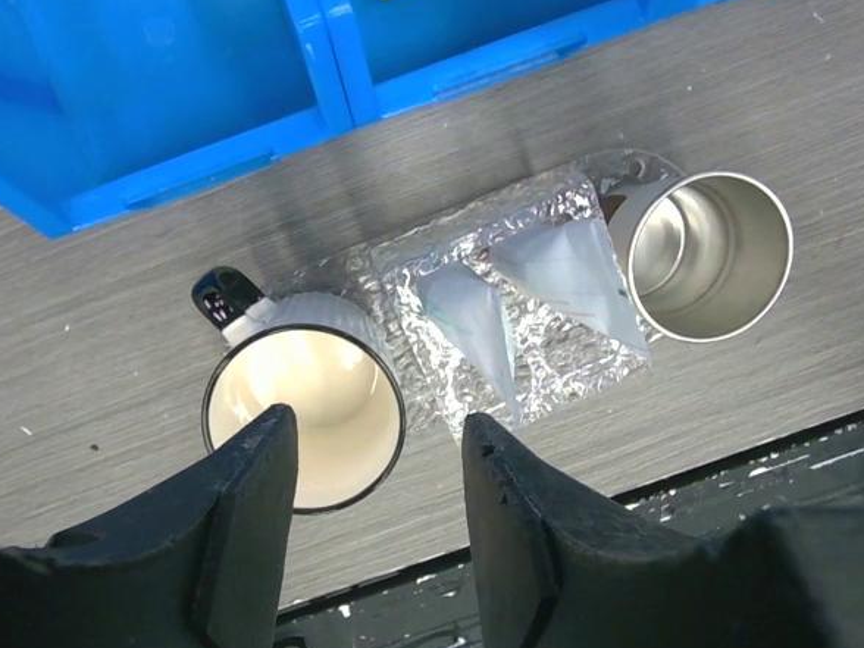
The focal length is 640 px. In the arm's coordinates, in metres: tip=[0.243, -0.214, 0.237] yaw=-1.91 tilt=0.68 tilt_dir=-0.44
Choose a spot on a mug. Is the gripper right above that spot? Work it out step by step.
Mug: pixel (307, 356)
Spot straight below the gripper: (358, 325)
Gap right in the image ≈ -0.026 m
Gap up in the image ≈ -0.029 m
Image right, in the arm's axes = (cos(yaw), sin(yaw)) = (cos(-1.91), sin(-1.91)) = (-0.333, -0.943)
Image up, in the arm's axes = (-sin(yaw), cos(yaw)) = (0.943, -0.333)
Move = gap right × image right + gap up × image up = -0.026 × (-0.333, -0.943) + (-0.029) × (0.943, -0.333) = (-0.019, 0.034) m
Goal = tip + move = (0.243, -0.214) + (-0.019, 0.034) = (0.224, -0.180) m
Length of the move = √((-0.019)² + 0.034²) = 0.039 m
Lined up (within 0.02 m)? 0.039 ≥ 0.02, so no
